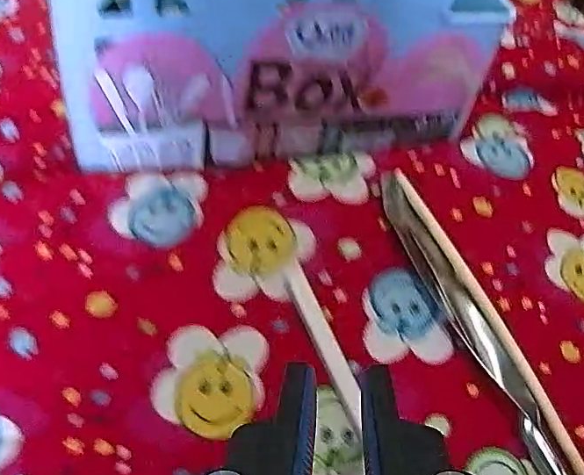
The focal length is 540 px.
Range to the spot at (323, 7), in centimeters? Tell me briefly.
About 18 centimeters from the camera.

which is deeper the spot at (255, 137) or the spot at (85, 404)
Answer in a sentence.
The spot at (255, 137) is farther.

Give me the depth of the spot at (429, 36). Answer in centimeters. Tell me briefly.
20 centimeters or so.

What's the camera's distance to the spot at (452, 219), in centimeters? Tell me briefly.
Maybe 22 centimeters.

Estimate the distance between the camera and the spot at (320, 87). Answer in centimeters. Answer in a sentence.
The spot at (320, 87) sits about 21 centimeters away.

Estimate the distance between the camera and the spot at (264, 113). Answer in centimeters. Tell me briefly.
Close to 21 centimeters.

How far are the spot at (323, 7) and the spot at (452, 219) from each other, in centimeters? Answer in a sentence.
They're about 10 centimeters apart.

